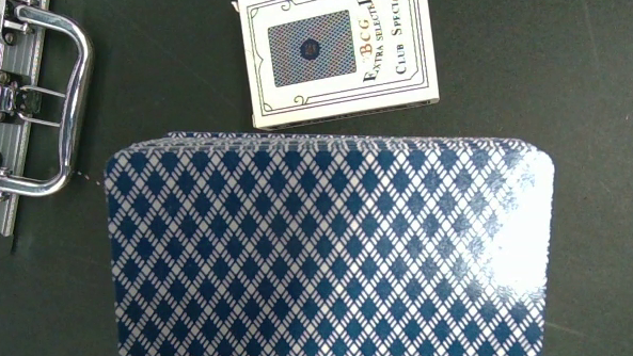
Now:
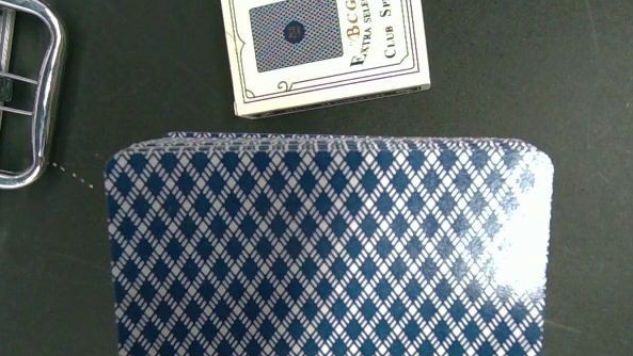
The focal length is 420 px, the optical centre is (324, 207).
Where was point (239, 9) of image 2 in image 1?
[258, 27]
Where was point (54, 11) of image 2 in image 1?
[83, 29]
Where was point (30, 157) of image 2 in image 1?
[57, 166]
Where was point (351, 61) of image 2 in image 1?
[364, 76]
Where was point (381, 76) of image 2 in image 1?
[392, 91]
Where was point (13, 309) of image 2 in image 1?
[37, 311]
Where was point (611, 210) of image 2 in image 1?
[612, 218]
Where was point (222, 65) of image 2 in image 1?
[240, 80]
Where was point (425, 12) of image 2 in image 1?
[434, 30]
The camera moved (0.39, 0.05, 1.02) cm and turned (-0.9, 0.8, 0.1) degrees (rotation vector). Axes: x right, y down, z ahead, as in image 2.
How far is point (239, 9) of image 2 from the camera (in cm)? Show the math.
Same point in image 1: (258, 27)
Lens distortion: small
Corrected for the turn = (258, 27) rotated by (0.9, -0.8, -0.1) degrees = (251, 19)
Shift in x = 251 - 239 = 12 px
Pixels from centre = 251 - 324 = -73 px
Depth = (focal length * move right - pixels from centre * move ahead) / shift = (420 * 0.39 - (-73) * 1.02) / 12 = (163.8 - (-74.46)) / 12 = 238.26 / 12 = 19.9 cm
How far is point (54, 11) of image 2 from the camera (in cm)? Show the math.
Same point in image 1: (83, 29)
Lens distortion: small
Corrected for the turn = (83, 29) rotated by (0.9, -0.8, -0.1) degrees = (73, 20)
Shift in x = 73 - 54 = 19 px
Pixels from centre = 73 - 324 = -251 px
Depth = (focal length * move right - pixels from centre * move ahead) / shift = (420 * 0.39 - (-251) * 1.02) / 19 = (163.8 - (-256.02)) / 19 = 419.82 / 19 = 22.1 cm
